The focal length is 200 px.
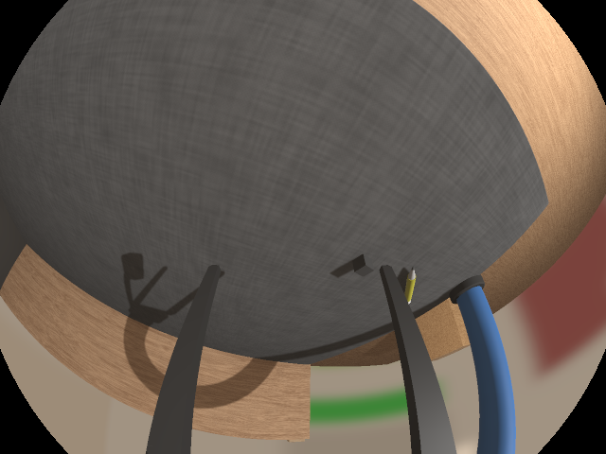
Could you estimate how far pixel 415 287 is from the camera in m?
0.32

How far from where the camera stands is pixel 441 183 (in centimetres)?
17.9

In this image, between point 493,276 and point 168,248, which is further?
point 493,276

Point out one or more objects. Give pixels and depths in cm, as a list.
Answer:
- marker (410, 285): 28.7 cm
- block (363, 265): 24.4 cm

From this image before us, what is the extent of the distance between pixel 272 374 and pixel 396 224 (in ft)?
2.96

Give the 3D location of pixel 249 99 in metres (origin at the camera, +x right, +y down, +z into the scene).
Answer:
(-0.042, -0.100, 0.134)

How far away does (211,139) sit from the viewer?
156 mm

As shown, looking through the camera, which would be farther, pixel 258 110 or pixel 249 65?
pixel 258 110

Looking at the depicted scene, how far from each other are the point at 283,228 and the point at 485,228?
29.7cm

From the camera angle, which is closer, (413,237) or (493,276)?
(413,237)

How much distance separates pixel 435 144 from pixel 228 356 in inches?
39.10

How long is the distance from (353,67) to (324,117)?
4.8cm

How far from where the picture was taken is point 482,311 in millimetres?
259

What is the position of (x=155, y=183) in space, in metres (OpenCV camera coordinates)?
(-0.166, -0.049, 0.184)

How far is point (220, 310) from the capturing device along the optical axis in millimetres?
399

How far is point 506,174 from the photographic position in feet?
0.52

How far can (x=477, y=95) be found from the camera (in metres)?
0.11

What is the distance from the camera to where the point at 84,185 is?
0.576 feet
